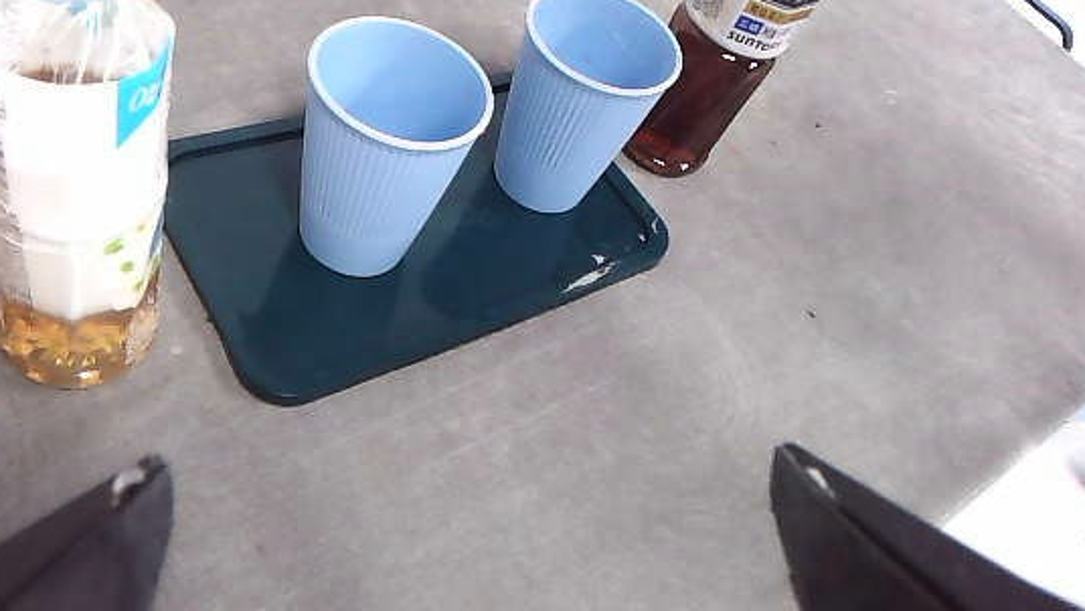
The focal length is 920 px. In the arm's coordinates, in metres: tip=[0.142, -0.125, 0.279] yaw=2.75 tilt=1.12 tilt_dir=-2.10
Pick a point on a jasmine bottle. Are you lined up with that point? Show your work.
Jasmine bottle: pixel (65, 134)
Where the gripper would land if lowered vertically: below the image
Gap right in the image: about -0.101 m
Gap up in the image: about 0.153 m
Image right, in the arm's axes = (cos(yaw), sin(yaw)) = (cos(2.75), sin(2.75)) = (-0.924, 0.382)
Image up, in the arm's axes = (-sin(yaw), cos(yaw)) = (-0.382, -0.924)
Move = gap right * image right + gap up * image up = -0.101 * (-0.924, 0.382) + 0.153 * (-0.382, -0.924) = (0.035, -0.180) m
Target = tip + move = (0.142, -0.125) + (0.035, -0.180) = (0.177, -0.305) m
Length of the move = sqrt(0.035^2 + (-0.180)^2) = 0.183 m
Lined up (within 0.02 m)? 0.183 >= 0.02, so no
